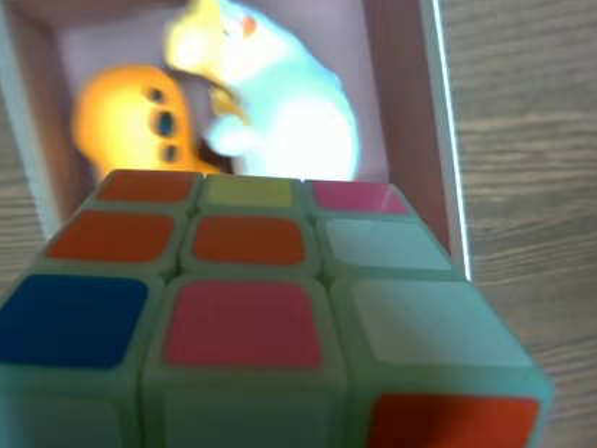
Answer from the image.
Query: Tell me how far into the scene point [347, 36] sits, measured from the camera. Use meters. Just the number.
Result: 0.297
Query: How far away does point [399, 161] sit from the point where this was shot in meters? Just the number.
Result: 0.293
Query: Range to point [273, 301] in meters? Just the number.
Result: 0.067
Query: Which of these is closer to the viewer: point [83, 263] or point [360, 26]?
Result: point [83, 263]
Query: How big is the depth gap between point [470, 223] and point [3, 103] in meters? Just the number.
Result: 0.064
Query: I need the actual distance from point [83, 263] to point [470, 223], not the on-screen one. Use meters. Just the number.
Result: 0.304
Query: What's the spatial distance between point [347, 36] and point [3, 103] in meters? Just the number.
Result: 0.218
